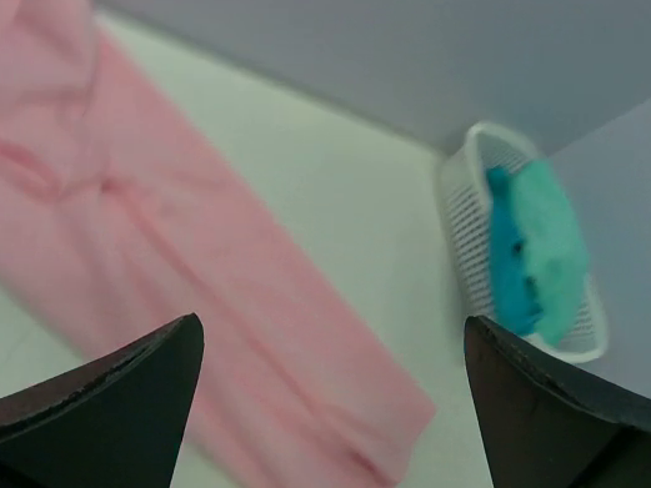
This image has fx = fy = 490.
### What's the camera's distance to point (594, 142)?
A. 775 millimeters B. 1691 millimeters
A.

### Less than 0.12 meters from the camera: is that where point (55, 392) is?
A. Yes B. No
A.

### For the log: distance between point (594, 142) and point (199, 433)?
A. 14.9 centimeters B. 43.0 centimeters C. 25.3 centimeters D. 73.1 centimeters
D.

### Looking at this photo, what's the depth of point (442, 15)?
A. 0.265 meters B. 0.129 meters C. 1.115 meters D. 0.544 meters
D.

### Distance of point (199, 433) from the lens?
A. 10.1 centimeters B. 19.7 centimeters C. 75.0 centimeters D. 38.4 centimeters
D.

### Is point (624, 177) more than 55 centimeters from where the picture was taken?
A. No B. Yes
B.

